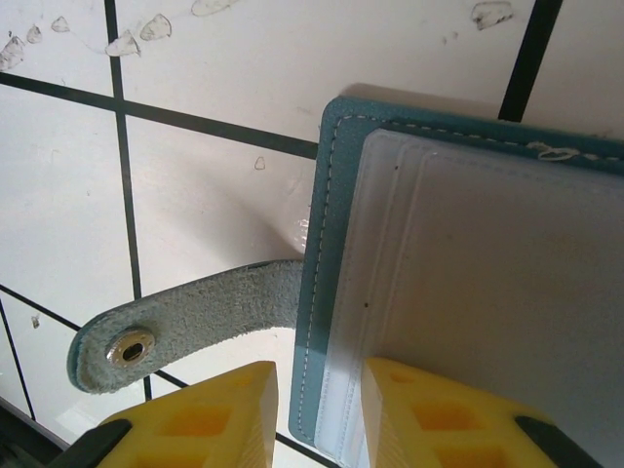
Which has the lower depth value, the surface at (375, 109) or the surface at (45, 106)? -> The surface at (375, 109).
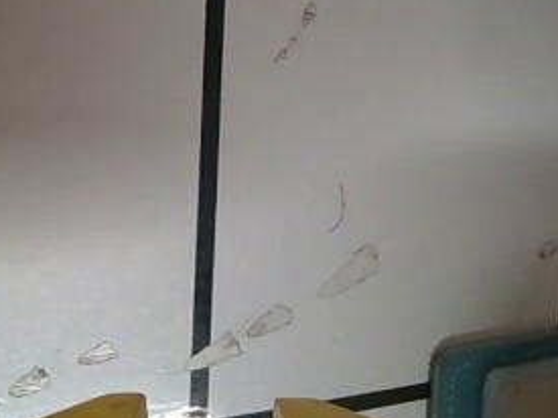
Which has the lower depth value, the surface at (540, 218) or the surface at (191, 220)? -> The surface at (191, 220).
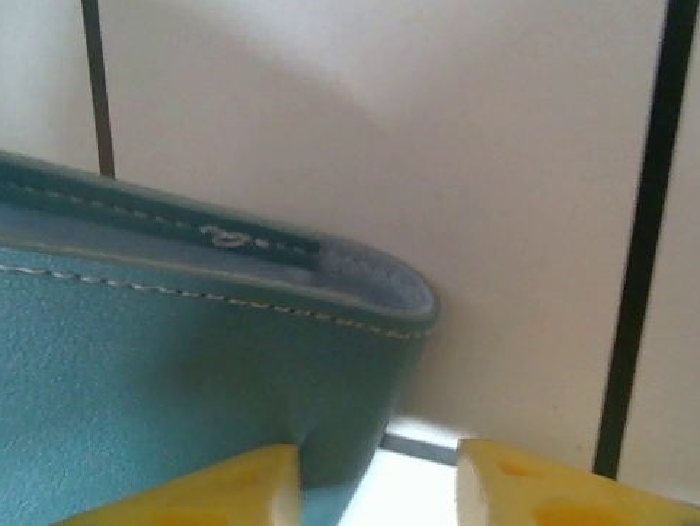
Which has the lower depth value, the surface at (367, 245) or the surface at (89, 410)? -> The surface at (89, 410).
